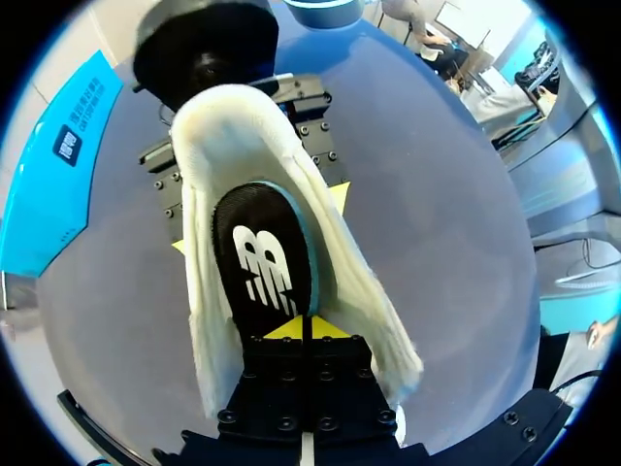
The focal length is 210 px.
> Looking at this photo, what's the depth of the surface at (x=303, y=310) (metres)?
approx. 0.106 metres
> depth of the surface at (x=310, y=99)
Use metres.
approx. 0.103 metres
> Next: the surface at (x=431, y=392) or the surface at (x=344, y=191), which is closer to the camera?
the surface at (x=344, y=191)
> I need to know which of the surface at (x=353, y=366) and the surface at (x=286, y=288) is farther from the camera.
the surface at (x=286, y=288)
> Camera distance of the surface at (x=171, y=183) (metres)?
approx. 0.106 metres
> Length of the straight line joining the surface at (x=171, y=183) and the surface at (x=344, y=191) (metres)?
approx. 0.111 metres
